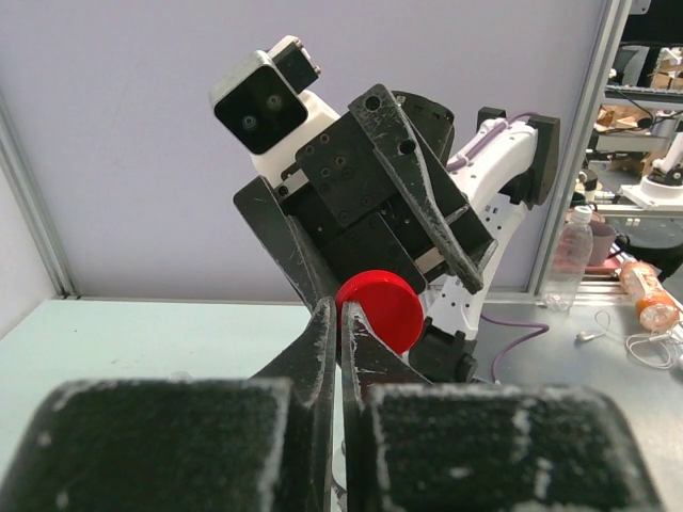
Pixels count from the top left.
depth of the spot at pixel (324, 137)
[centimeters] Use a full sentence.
The distance from the camera to the spot at pixel (324, 137) is 22.8 cm.

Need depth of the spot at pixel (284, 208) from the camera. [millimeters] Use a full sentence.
From the viewpoint of this photo, the spot at pixel (284, 208) is 240 mm away.

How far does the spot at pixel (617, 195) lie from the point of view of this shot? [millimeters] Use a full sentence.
The spot at pixel (617, 195) is at a depth of 1310 mm.

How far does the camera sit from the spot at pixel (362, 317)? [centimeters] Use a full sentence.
Along the camera's viewing axis, the spot at pixel (362, 317) is 12.7 cm out.

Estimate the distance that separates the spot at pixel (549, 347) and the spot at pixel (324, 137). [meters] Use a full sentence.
The distance from the spot at pixel (549, 347) to the spot at pixel (324, 137) is 0.682 m.

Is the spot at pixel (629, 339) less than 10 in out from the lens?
no

